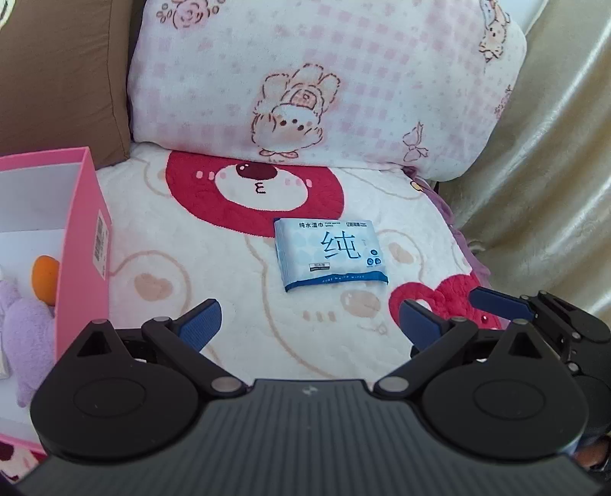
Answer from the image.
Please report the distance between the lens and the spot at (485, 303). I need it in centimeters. 19.1cm
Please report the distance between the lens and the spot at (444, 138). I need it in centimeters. 42.7cm
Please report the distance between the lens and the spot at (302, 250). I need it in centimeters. 28.7cm
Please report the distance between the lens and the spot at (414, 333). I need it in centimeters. 11.7cm
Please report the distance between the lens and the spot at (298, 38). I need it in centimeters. 24.9cm
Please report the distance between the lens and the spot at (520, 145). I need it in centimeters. 51.1cm
